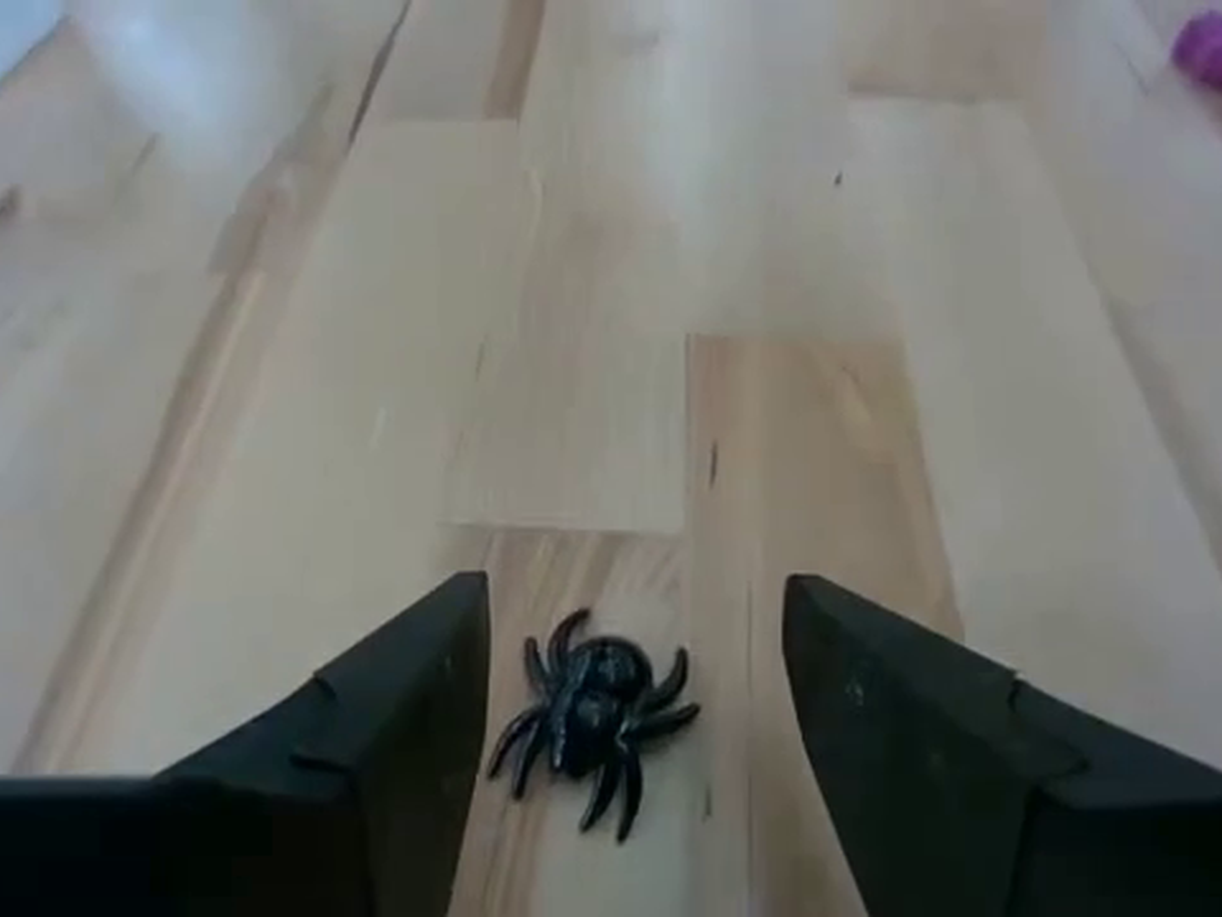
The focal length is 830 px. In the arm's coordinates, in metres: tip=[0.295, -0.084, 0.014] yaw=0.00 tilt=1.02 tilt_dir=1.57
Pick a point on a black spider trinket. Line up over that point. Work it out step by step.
Black spider trinket: pixel (596, 714)
Spot straight below the gripper: (632, 674)
Gap right in the picture ≈ -0.006 m
Gap up in the picture ≈ -0.006 m
Picture right, in the arm's axes = (cos(yaw), sin(yaw)) = (cos(0.00), sin(0.00)) = (1.000, 0.000)
Picture up, in the arm's axes = (-sin(yaw), cos(yaw)) = (0.000, 1.000)
Move = gap right * picture right + gap up * picture up = -0.006 * (1.000, 0.000) + (-0.006) * (0.000, 1.000) = (-0.006, -0.006) m
New position = tip + move = (0.295, -0.084) + (-0.006, -0.006) = (0.289, -0.090) m
Distance to move = sqrt((-0.006)^2 + (-0.006)^2) = 0.008 m
Lined up already (within 0.02 m)? 0.008 < 0.02, so yes
